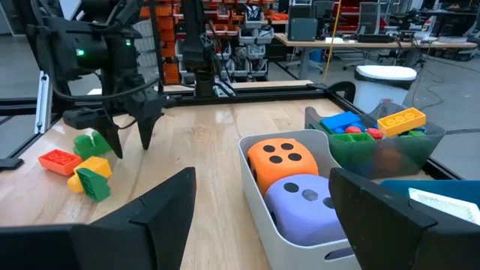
How far should the jaws open to grab the green brick near (95, 187)?
Answer:
3.5 centimeters.
how far is it the purple die near (298, 203) to the orange die near (280, 158)
Answer:
7.9 centimeters.
